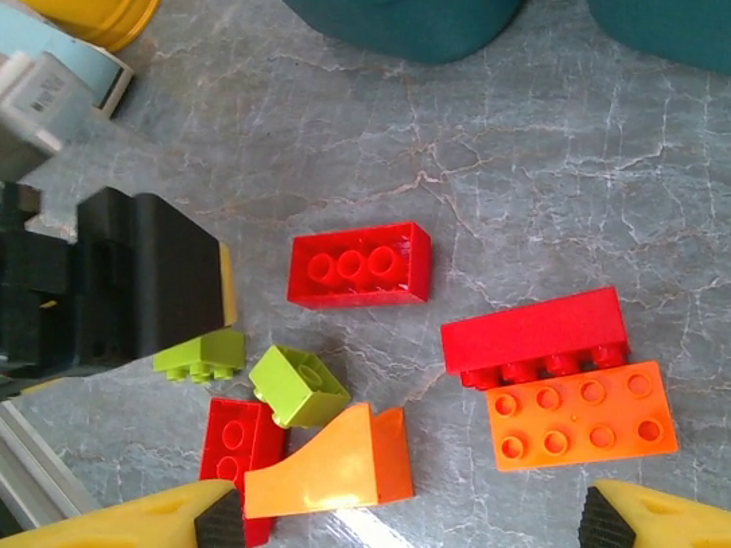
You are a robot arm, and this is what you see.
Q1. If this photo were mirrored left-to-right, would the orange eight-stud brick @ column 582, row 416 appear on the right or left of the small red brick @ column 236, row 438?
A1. left

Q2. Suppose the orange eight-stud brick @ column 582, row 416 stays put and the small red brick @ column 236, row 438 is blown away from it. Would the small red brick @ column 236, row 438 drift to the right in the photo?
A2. no

